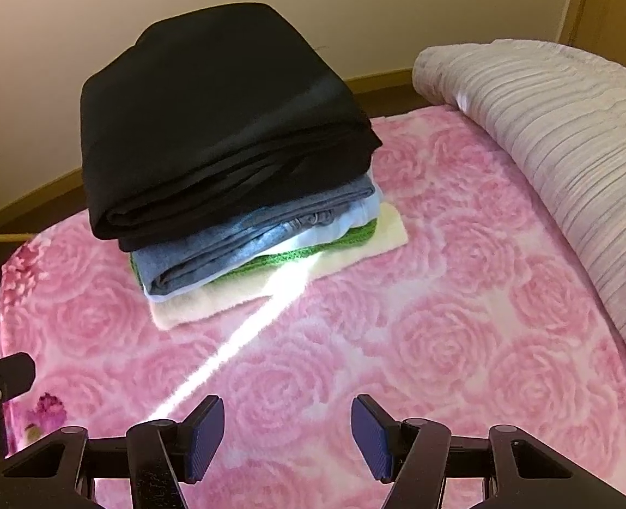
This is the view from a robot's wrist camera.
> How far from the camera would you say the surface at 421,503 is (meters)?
approximately 0.058 meters
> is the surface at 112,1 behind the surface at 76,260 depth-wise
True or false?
true
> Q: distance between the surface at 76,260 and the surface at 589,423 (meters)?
approximately 0.743 meters
